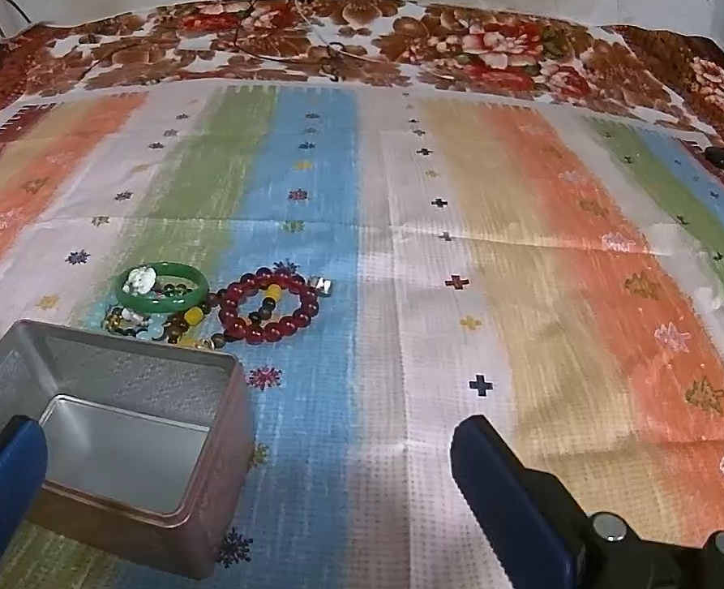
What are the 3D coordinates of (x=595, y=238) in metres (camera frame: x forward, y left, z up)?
(0.478, -0.247, 0.056)

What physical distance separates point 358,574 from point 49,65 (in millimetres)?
1156

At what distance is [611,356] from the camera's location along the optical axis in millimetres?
350

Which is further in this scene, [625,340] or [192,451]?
[625,340]

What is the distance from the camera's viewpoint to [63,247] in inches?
16.04

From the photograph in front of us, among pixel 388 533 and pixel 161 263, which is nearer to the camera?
pixel 388 533

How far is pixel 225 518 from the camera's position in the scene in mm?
225

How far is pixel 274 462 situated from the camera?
26.7cm

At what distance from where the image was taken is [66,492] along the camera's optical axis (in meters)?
0.174

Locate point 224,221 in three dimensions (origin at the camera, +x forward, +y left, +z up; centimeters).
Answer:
(45.6, 13.0, 7.0)

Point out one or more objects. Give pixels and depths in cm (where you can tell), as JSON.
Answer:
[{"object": "striped cloth", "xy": [537, 263], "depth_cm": 43.9}, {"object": "floral blanket", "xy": [456, 36], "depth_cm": 94.6}, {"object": "green bangle", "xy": [162, 287]}, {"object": "red bead bracelet", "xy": [270, 307]}]

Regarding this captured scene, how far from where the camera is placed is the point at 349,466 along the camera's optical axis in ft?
0.874

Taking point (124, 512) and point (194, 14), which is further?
point (194, 14)

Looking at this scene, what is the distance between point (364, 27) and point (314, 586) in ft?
3.485

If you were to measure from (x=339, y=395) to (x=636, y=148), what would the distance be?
2.246 feet

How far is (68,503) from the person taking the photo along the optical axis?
6.98 inches

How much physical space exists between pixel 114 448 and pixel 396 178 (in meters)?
0.397

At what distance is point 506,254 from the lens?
0.445m
